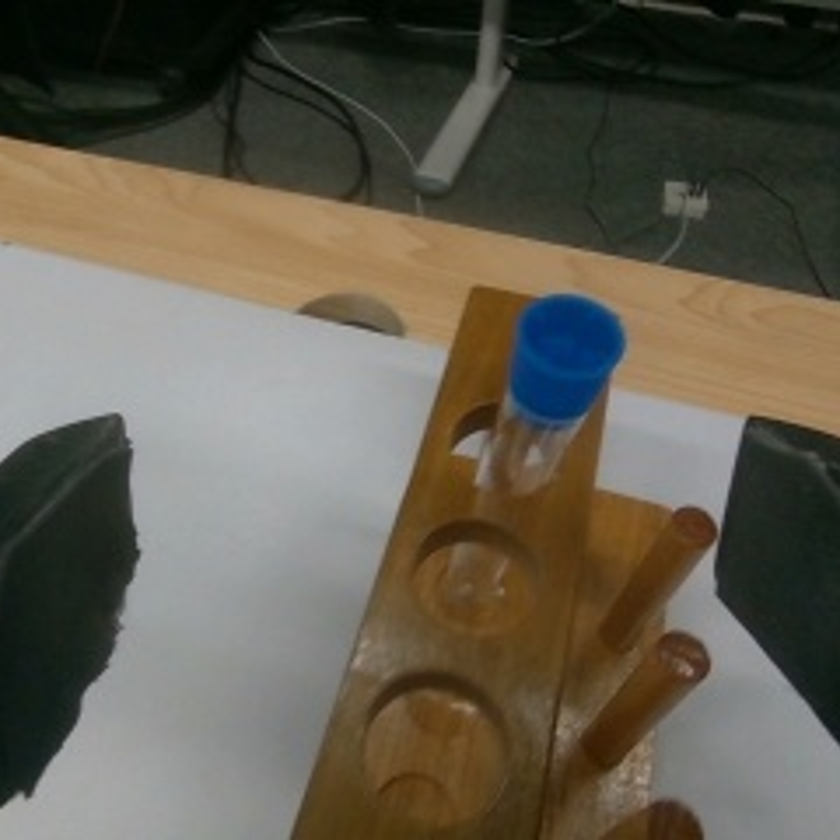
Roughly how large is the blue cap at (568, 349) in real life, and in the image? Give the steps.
Physical size ≈ 2.0 cm
Opposite edges: (568, 295), (568, 421)
Size in pixels = 421 − 295 = 126 px
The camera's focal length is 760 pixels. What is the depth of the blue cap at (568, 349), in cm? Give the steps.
Distance = focal length × physical size / size in pixels = 760 × 2.0 / 126 = 12.1 cm
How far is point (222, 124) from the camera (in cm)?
156.2
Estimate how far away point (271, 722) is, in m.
0.20
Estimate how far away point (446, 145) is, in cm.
142.6
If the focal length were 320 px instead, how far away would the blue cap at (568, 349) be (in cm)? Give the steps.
Distance = focal length × physical size / size in pixels = 320 × 2.0 / 126 = 5.1 cm
